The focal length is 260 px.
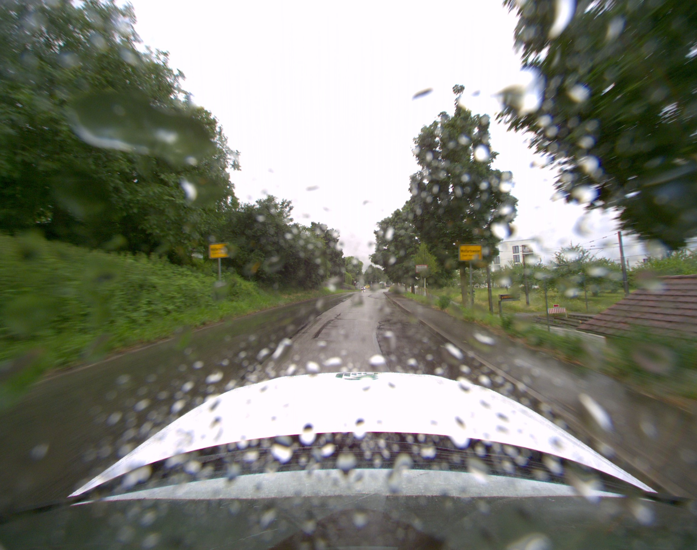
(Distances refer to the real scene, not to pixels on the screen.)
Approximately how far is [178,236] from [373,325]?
10.6 metres

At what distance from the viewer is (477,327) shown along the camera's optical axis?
705cm

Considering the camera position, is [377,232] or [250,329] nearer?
[250,329]

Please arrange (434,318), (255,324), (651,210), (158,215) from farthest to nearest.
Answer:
(255,324) > (158,215) > (434,318) > (651,210)

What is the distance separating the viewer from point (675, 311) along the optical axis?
7.72m

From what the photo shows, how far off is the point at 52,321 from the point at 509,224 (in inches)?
648

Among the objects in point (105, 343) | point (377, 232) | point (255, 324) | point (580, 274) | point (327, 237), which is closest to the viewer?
point (105, 343)

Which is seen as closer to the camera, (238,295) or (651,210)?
(651,210)

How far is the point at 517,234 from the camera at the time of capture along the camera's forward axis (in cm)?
996

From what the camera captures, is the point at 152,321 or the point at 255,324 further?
the point at 255,324

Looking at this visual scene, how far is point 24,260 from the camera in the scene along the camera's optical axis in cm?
499

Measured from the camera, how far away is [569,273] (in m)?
37.6

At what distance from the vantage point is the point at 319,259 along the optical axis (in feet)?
83.1

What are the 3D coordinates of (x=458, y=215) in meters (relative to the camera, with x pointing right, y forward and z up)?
(5.17, 12.85, 2.82)

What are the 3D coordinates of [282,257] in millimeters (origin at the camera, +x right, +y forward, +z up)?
(-4960, 18301, 1137)

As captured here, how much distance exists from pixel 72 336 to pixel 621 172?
999 cm

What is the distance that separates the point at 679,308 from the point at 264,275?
1968 centimetres

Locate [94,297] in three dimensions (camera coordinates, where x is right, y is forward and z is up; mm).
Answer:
(-5905, 5950, -539)

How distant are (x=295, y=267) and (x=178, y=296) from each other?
1283 centimetres

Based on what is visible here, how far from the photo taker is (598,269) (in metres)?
35.4

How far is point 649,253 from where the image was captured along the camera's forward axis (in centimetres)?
424

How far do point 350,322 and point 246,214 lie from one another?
1219 cm

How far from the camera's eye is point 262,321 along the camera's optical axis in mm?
13426
